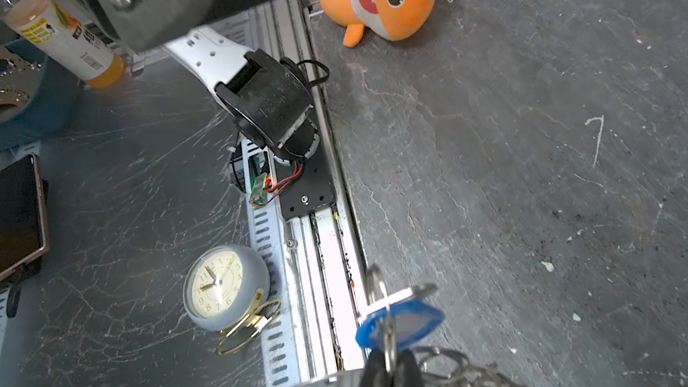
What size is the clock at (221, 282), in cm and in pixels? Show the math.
Physical span: about 10.5 cm
Edge pixels: (200, 255), (260, 331)
Span in pixels = sqrt((260 - 200)^2 + (331 - 255)^2) = 97 px
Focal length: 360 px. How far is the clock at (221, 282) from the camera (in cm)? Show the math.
Depth = focal length * physical span / span in pixels = 360 * 10.5 / 97 = 39.0 cm
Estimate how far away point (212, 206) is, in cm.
48.8
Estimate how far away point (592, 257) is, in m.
0.390
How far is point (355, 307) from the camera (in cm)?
40.7
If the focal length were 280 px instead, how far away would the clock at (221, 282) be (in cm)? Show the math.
Depth = focal length * physical span / span in pixels = 280 * 10.5 / 97 = 30.3 cm
